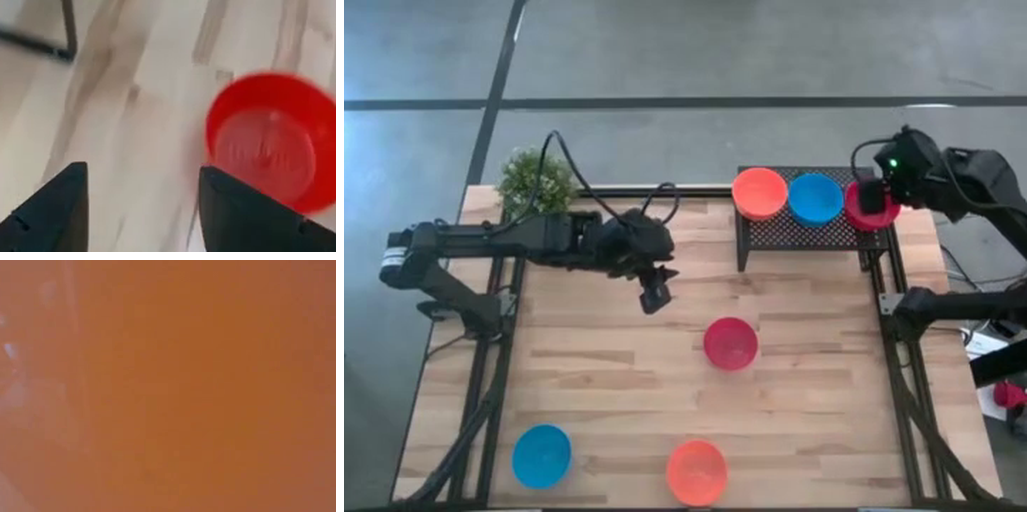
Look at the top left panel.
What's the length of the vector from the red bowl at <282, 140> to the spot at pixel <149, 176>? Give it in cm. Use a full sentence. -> The Euclidean distance from the red bowl at <282, 140> to the spot at pixel <149, 176> measures 12.2 cm.
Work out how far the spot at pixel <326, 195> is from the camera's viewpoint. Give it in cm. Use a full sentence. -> Along the camera's viewing axis, the spot at pixel <326, 195> is 33.6 cm out.
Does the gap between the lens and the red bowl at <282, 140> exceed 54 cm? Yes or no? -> No.
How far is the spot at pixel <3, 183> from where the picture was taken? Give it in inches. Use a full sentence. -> The spot at pixel <3, 183> lies at roughly 13.3 in from the camera.
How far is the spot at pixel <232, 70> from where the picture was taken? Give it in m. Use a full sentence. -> The range from the camera to the spot at pixel <232, 70> is 0.405 m.
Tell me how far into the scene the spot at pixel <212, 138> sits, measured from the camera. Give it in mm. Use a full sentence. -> The z-distance from the camera to the spot at pixel <212, 138> is 364 mm.
